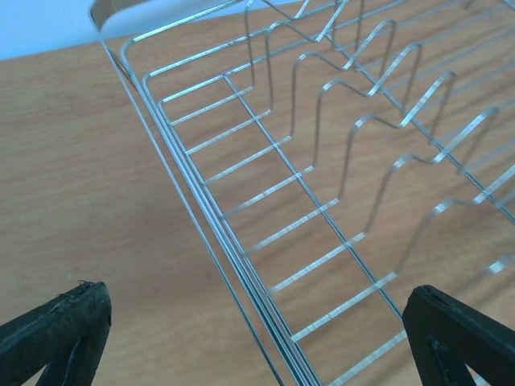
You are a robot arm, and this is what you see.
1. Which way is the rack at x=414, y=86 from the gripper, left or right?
Right
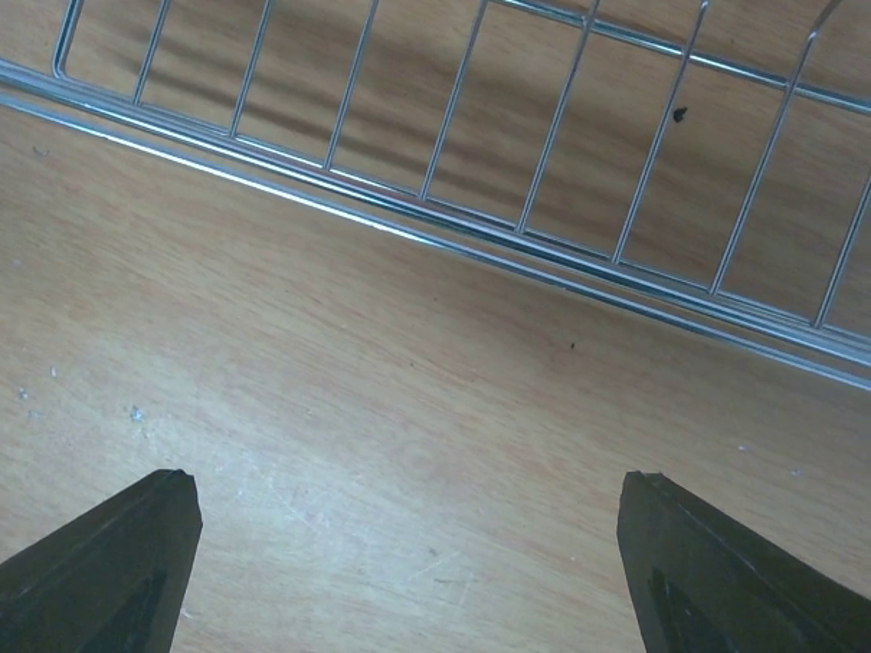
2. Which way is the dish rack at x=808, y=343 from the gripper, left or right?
Right
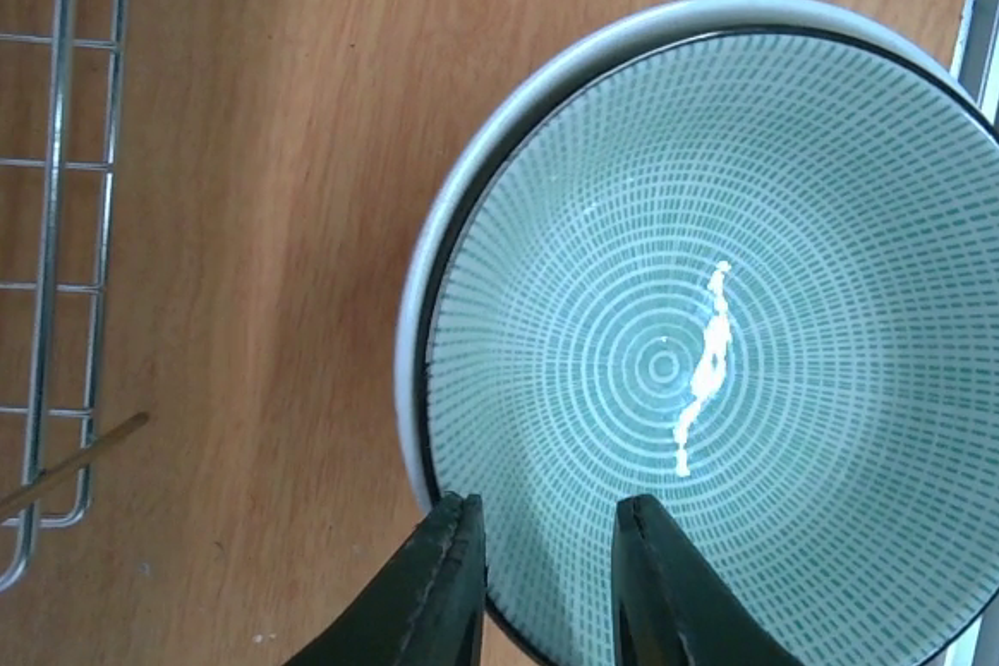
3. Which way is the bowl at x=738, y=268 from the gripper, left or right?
Right
